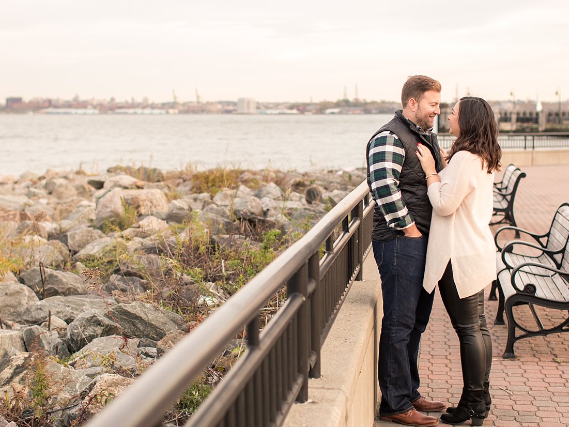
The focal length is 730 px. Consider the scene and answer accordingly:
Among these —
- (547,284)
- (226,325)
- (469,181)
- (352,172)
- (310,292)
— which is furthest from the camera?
(352,172)

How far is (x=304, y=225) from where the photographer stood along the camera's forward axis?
10.2m

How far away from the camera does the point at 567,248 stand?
23.0 feet

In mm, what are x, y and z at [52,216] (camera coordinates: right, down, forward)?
(-5398, 79, 16959)

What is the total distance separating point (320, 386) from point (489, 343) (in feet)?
5.41

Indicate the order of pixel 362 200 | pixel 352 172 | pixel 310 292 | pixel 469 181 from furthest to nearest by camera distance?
pixel 352 172, pixel 362 200, pixel 469 181, pixel 310 292

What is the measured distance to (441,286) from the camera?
4491mm

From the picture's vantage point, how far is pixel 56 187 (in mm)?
21806

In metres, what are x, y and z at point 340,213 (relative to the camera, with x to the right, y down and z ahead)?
(0.31, 0.00, 4.09)

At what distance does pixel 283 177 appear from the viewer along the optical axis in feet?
68.8

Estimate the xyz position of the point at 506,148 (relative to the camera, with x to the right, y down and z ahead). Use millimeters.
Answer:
(9542, -2784, 31287)

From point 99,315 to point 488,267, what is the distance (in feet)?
11.5

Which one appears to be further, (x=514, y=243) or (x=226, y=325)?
(x=514, y=243)

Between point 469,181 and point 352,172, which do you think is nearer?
point 469,181

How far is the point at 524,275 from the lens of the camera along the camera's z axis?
673 centimetres

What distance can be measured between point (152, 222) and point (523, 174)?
21.0ft

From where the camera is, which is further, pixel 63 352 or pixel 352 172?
pixel 352 172

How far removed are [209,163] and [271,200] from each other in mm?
29820

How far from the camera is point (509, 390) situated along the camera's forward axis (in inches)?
211

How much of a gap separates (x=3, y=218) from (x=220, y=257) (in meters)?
8.18

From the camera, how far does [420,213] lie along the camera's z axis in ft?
14.4

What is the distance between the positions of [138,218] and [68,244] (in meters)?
2.15

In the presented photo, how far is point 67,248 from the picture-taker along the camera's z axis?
1131cm
